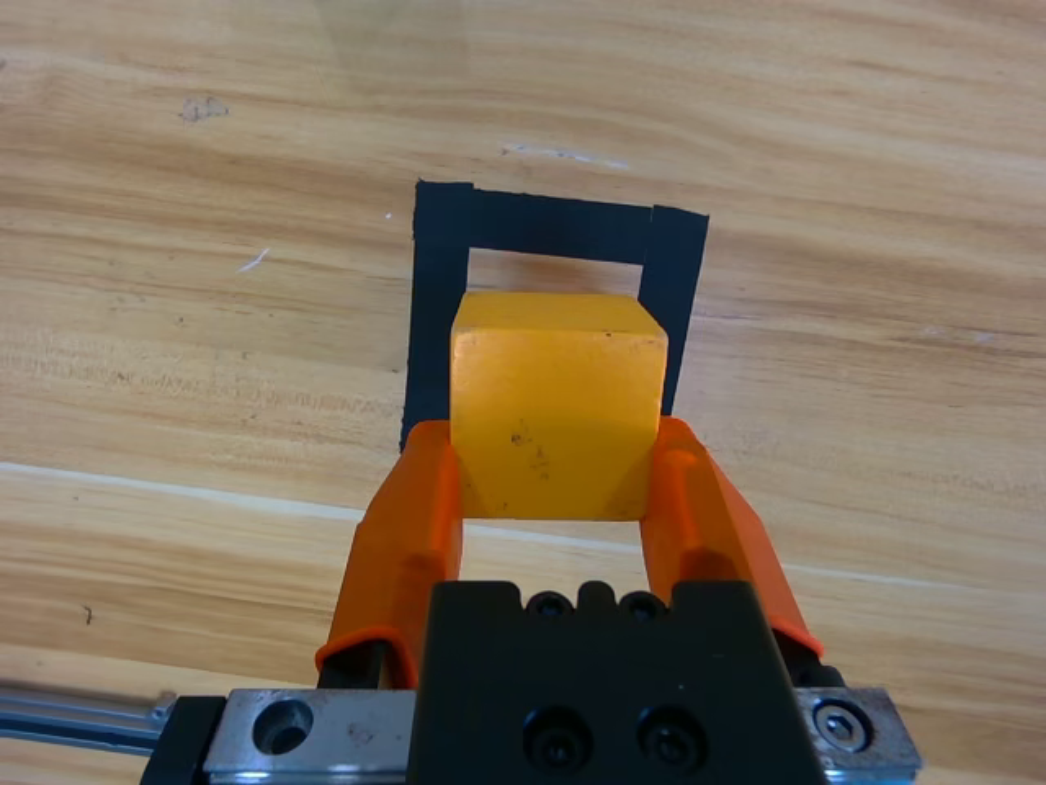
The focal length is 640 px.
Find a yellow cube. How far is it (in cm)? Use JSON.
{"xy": [558, 375], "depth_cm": 12.1}
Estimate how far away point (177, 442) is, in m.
0.258
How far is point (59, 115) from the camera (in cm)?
22.4
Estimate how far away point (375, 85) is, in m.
0.215
